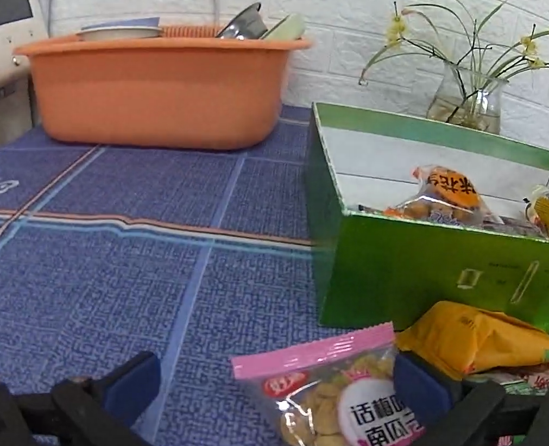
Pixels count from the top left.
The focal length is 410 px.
far object the point at x=243, y=35 vs the point at x=209, y=382: the point at x=243, y=35
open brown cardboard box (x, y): no open brown cardboard box in this image
range to the point at x=504, y=334: 0.15m
